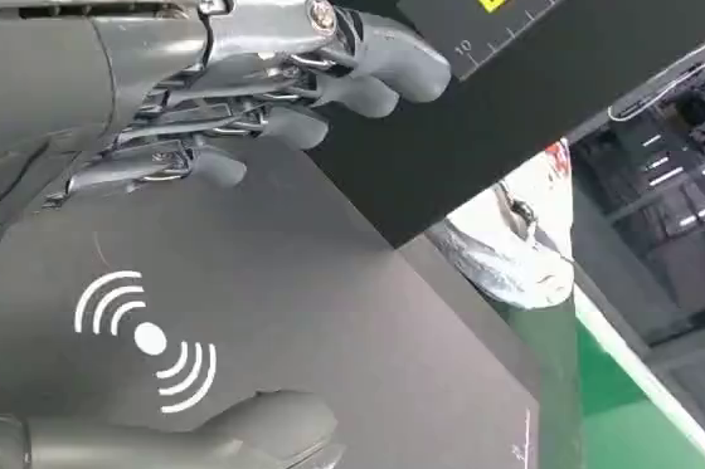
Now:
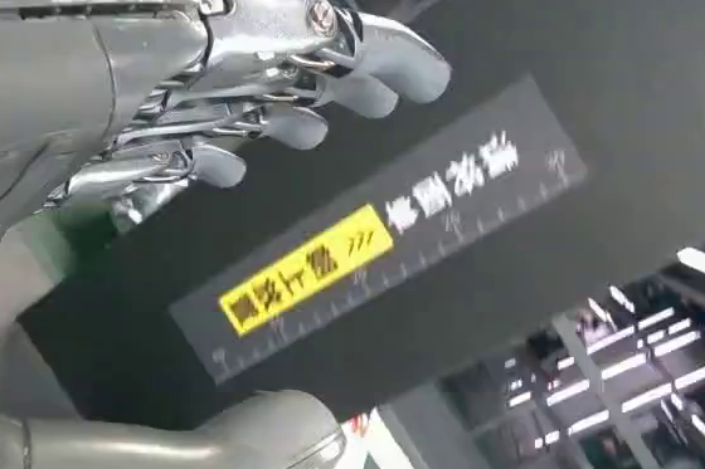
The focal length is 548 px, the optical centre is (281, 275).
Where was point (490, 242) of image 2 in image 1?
out of view
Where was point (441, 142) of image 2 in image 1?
out of view
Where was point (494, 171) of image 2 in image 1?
out of view
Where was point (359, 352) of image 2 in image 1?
[645, 4]
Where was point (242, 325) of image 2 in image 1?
[487, 8]
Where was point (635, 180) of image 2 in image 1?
out of view
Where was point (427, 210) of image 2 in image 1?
out of view
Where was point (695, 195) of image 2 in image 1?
out of view
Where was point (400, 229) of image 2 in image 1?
out of view
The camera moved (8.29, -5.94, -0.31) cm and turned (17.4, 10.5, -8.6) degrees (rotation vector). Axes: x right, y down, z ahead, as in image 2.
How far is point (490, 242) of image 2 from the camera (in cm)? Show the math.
Same point in image 1: out of view, so can't triangulate
Depth ≈ 26.3 cm
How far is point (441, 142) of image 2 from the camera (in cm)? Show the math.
Same point in image 1: out of view, so can't triangulate
Depth ≈ 25.9 cm
